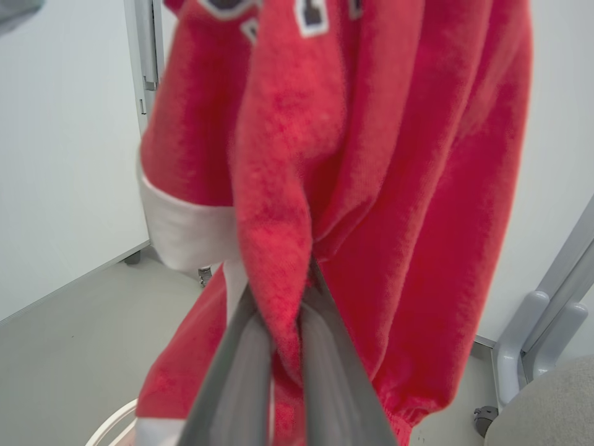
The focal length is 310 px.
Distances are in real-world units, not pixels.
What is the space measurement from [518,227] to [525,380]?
0.31 meters

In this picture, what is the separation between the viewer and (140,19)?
67.1 cm

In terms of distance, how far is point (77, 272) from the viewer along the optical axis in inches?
26.83

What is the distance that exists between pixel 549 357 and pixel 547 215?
306mm

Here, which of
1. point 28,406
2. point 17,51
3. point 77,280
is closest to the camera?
point 17,51

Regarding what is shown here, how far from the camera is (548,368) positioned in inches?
25.00

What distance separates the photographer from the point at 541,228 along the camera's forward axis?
579 millimetres

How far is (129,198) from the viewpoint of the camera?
0.76 m

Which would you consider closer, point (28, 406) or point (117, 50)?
point (28, 406)

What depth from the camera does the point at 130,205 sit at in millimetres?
765

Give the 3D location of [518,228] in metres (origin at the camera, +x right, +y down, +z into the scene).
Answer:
(0.418, 0.011, 0.594)

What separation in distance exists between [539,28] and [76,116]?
0.83 meters

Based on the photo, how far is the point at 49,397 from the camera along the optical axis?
1.737ft

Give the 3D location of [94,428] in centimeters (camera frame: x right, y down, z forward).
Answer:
(-35.7, 36.6, 50.1)

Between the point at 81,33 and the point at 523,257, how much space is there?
37.56 inches

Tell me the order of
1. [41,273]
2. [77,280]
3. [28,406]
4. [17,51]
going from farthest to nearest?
[77,280] > [41,273] > [28,406] > [17,51]

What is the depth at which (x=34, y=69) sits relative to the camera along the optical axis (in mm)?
483

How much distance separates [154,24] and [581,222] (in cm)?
99.1

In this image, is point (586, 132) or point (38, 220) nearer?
point (586, 132)

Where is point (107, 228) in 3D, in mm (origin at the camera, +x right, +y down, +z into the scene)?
(-471, 15, 723)

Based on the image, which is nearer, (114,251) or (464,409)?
(464,409)

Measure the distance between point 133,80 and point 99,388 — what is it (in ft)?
2.17

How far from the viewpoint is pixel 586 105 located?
48.6cm
